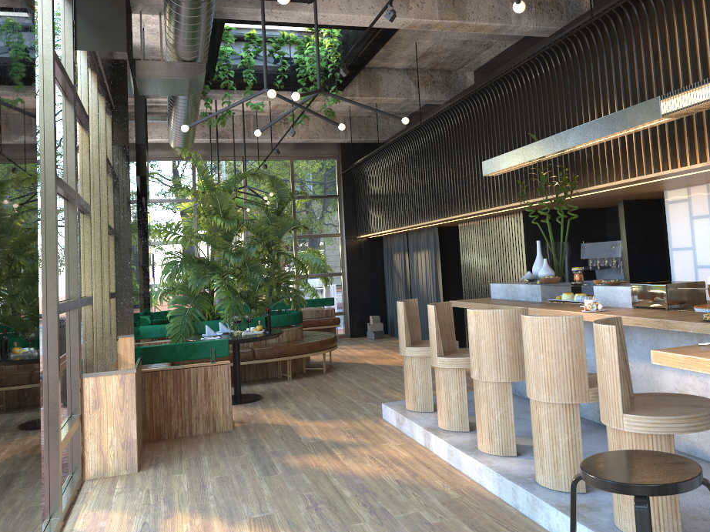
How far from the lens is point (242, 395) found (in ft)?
27.3

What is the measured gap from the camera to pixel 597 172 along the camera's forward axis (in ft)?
19.8

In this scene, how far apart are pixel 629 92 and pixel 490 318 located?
2500 millimetres

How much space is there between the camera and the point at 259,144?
13.9 meters

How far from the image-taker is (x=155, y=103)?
11.8m

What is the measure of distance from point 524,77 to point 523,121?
483 millimetres

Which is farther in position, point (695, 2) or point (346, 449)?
point (346, 449)

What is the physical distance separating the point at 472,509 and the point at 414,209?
7091 mm

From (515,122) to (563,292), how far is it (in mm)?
2543

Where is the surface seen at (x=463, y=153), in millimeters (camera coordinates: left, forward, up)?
(-1423, 8859, 1480)

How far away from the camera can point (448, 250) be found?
37.5 feet

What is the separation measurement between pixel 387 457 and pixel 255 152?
9.59 meters

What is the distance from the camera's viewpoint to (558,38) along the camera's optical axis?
244 inches

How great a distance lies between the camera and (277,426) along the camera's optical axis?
263 inches

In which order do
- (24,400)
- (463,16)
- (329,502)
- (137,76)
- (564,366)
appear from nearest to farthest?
(24,400) < (564,366) < (329,502) < (137,76) < (463,16)

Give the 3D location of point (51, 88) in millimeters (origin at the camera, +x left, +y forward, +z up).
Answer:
(1917, 4387, 1127)

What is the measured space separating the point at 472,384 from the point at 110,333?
4256 mm

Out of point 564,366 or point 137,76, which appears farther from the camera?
point 137,76

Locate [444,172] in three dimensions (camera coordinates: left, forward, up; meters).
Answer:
(-1.27, 9.55, 1.32)

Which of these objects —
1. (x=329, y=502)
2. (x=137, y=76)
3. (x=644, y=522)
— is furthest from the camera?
(x=137, y=76)

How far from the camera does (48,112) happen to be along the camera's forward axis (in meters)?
4.38

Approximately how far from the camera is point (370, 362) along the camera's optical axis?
1049cm

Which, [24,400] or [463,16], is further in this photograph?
[463,16]
